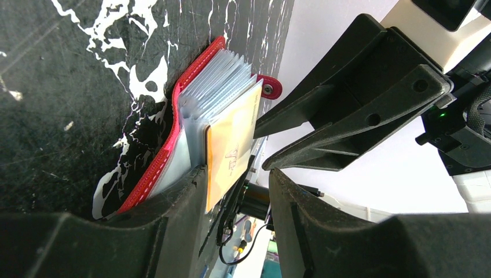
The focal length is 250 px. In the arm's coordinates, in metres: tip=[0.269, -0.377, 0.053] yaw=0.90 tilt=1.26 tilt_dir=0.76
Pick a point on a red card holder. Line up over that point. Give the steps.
Red card holder: at (201, 61)
Going straight down, the gripper lands at: (216, 165)
Offset right in the image ~ 0.044 m, ignoring height (the point only appears left of the landing spot because of the viewpoint)
Offset up in the image ~ 0.036 m
Image right, in the arm's axes = (cos(yaw), sin(yaw)) = (cos(0.90), sin(0.90)) = (0.622, 0.783)
Image up, in the arm's axes = (-sin(yaw), cos(yaw)) = (-0.783, 0.622)
Move = offset right * image right + offset up * image up = 0.044 * (0.622, 0.783) + 0.036 * (-0.783, 0.622) = (-0.001, 0.057) m
Goal = tip + move = (0.269, -0.377) + (-0.001, 0.057) = (0.268, -0.320) m
Distance to move = sqrt((-0.001)**2 + 0.057**2) = 0.057 m
Lined up to begin with (within 0.02 m)? 0.057 >= 0.02, so no
